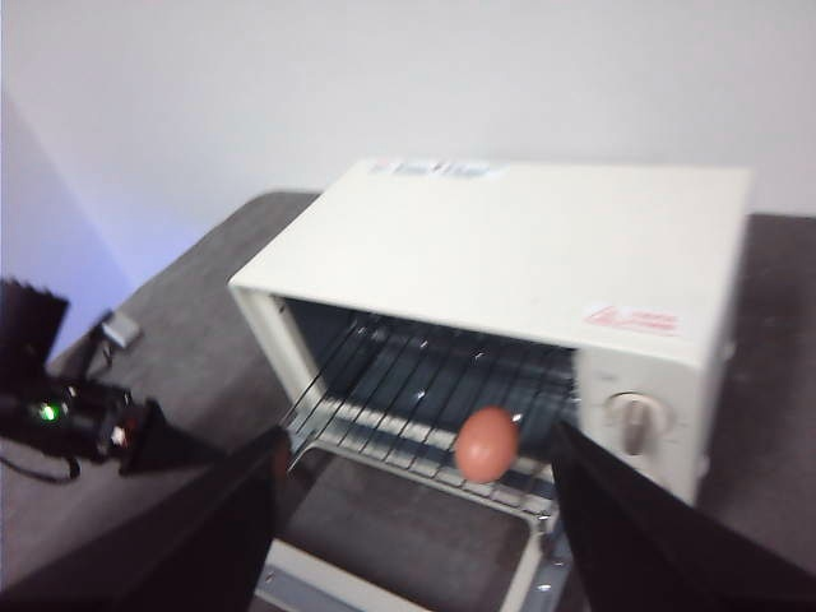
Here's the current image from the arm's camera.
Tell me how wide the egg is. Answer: Approximately 1.9 inches.
